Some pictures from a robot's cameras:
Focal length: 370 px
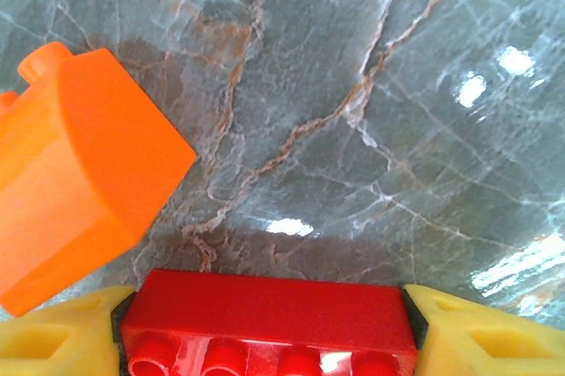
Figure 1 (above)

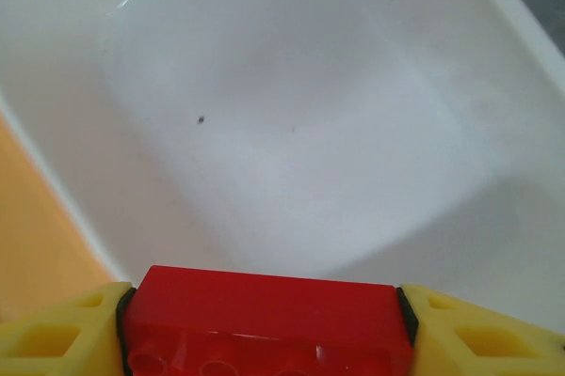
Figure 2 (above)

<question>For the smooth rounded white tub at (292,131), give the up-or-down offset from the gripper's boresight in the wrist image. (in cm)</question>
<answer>up: 0.8 cm</answer>
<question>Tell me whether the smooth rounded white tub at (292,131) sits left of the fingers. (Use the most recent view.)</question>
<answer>no</answer>
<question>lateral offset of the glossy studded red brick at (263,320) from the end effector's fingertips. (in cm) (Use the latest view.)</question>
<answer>left: 0.1 cm</answer>
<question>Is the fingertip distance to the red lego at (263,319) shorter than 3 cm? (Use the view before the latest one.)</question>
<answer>yes</answer>
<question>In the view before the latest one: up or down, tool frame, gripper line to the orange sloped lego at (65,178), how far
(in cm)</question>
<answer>up: 4.8 cm</answer>
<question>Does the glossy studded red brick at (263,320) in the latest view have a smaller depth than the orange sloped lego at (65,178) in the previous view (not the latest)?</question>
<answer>no</answer>
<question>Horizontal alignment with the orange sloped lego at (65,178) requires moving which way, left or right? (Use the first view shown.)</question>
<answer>left</answer>
